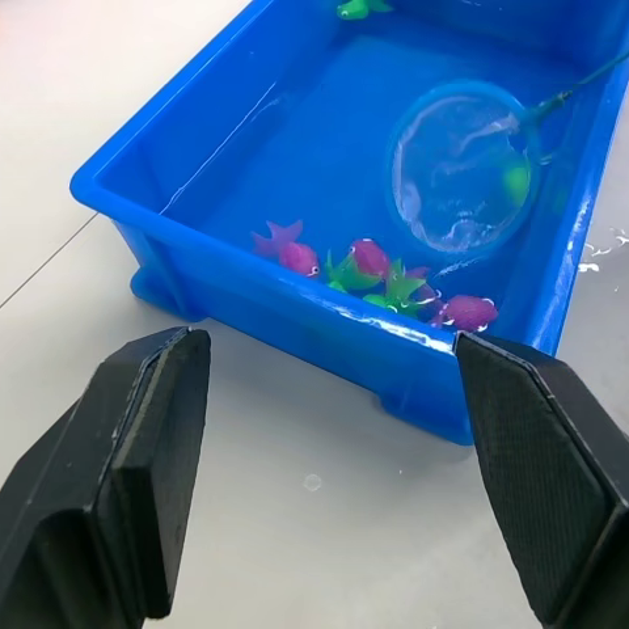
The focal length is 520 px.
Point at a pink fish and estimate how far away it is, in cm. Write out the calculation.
Location: (468, 313)
Endpoints: (440, 309), (494, 318)
Apparent size = sqrt((494 - 440)^2 + (318 - 309)^2) = 55 px
Real size ≈ 2.6 cm
Distance = focal length * real size / apparent size = 520 * 2.6 / 55 = 24.6 cm
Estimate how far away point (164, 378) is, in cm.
7.0
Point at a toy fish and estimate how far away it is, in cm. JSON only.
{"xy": [296, 256], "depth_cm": 24.9}
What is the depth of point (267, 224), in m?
0.268
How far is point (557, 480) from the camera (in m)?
0.063
